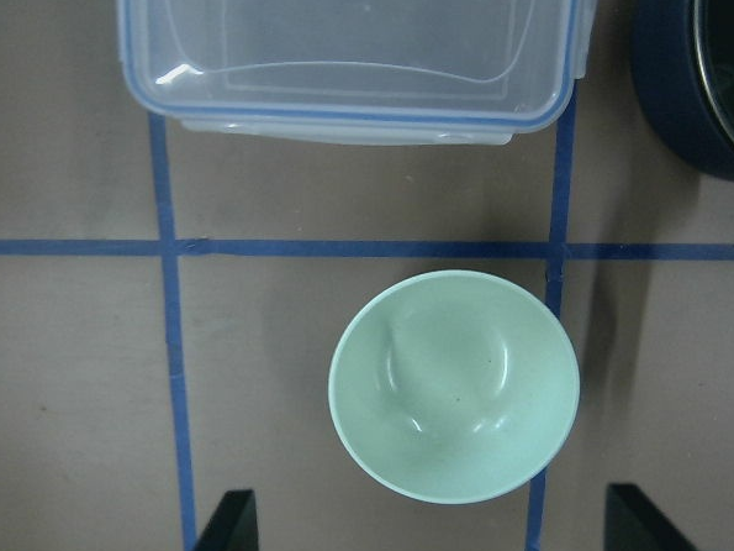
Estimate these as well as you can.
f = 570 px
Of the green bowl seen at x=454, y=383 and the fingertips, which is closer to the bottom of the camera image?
The fingertips are closer to the bottom edge than the green bowl seen at x=454, y=383.
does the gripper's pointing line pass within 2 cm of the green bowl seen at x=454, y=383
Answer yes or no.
No.
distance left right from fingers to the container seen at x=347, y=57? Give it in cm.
My estimate is 3.4 cm to the left.
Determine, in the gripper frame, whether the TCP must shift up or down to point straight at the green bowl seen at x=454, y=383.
To aim directly at the green bowl seen at x=454, y=383, the end effector must shift, in its own frame, down.
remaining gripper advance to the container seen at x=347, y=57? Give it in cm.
Looks like 18.0 cm.
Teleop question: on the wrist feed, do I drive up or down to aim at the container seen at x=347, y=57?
Head up to aim at the container seen at x=347, y=57.
